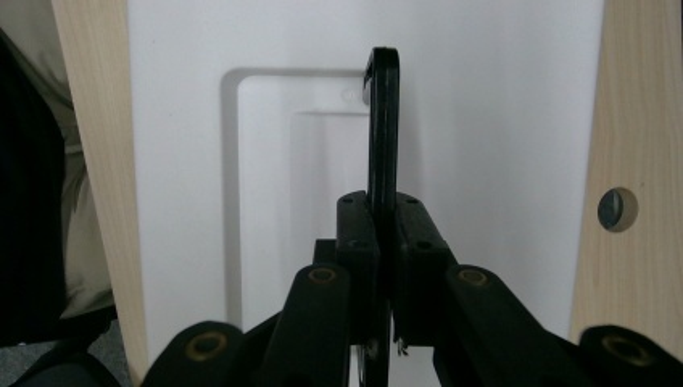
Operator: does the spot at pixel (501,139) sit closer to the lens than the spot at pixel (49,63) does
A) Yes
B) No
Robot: A
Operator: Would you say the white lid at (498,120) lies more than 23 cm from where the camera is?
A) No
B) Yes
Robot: A
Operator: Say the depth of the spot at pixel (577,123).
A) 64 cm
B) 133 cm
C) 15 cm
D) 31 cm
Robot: C
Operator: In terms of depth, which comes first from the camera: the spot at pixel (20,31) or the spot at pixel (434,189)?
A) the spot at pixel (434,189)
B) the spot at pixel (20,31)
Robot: A
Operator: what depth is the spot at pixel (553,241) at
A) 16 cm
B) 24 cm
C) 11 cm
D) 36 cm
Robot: A
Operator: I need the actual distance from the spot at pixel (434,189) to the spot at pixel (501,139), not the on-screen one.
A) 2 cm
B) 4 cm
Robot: B
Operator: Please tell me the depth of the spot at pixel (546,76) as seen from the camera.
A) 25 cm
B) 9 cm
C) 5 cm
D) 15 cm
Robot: D
